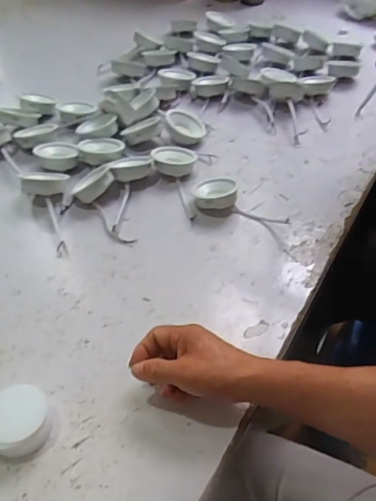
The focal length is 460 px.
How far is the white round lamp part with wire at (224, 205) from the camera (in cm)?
65.8
